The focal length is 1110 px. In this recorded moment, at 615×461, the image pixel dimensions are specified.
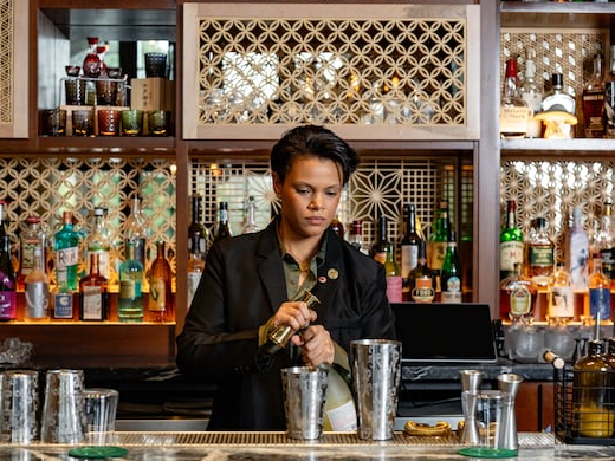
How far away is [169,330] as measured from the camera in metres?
3.76

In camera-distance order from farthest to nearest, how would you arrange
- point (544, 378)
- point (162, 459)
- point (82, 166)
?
1. point (82, 166)
2. point (544, 378)
3. point (162, 459)

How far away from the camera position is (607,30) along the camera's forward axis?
4014 mm

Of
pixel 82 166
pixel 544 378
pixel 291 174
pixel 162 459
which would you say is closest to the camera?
pixel 162 459

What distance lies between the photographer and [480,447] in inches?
75.5

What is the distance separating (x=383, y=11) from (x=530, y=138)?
25.8 inches

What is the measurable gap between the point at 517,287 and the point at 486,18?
0.91m

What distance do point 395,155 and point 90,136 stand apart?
1090 mm

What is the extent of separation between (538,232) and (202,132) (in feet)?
4.09

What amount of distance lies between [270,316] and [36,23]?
165 cm

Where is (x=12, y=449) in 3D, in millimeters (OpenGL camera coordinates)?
(-511, -380, -1911)

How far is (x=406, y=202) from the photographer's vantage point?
13.2ft

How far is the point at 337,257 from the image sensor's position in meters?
2.58

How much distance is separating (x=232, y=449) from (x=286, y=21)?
6.64 ft

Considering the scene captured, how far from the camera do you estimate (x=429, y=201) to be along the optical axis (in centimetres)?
404

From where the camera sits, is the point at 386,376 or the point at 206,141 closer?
the point at 386,376

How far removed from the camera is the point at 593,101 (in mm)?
3870

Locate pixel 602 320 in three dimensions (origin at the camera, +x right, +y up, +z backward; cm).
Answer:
(102, -31, -383)

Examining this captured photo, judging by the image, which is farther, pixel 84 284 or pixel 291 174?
pixel 84 284

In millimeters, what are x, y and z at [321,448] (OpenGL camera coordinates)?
(24, -380, -1928)

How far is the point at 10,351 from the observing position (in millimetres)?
3534

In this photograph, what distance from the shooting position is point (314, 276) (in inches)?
101

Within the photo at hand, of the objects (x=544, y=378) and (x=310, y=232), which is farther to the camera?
(x=544, y=378)
